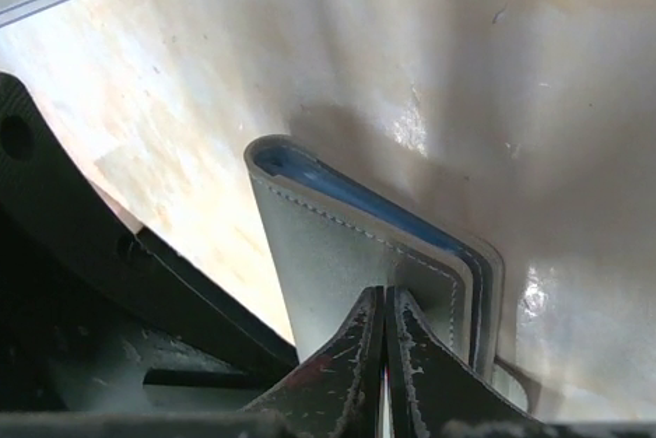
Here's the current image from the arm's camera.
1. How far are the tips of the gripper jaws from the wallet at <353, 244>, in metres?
0.016 m
